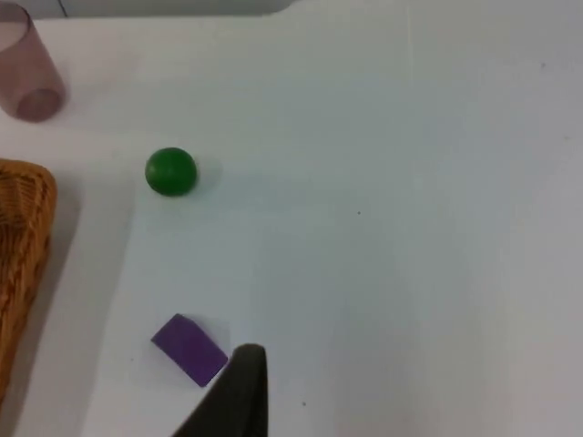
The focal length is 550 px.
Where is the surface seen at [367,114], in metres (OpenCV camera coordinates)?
(0.076, -0.119, 0.550)

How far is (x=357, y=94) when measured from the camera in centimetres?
56.4

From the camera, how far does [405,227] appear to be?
482 mm

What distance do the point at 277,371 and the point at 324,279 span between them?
86 mm

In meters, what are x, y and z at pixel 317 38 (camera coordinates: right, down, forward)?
(0.029, -0.213, 0.608)

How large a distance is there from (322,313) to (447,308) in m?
0.10

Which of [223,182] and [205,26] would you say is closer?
[223,182]

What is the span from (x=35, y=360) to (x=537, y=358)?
15.09 inches

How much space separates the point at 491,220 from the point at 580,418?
16.9 centimetres

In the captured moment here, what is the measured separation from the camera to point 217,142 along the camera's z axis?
540mm

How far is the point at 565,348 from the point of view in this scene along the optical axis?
42.2 centimetres

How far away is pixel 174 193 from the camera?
19.78 inches

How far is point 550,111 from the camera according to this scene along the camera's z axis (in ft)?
1.77

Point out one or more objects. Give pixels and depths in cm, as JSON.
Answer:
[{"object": "green ball", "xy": [170, 172], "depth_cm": 48.8}, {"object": "block", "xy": [189, 349], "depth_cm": 41.7}, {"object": "translucent purple cup", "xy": [27, 86], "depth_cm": 54.7}]

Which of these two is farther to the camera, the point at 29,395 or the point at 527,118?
the point at 527,118

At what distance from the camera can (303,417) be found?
40.5cm

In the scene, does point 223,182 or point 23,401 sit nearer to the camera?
point 23,401

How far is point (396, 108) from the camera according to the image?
1.809 feet
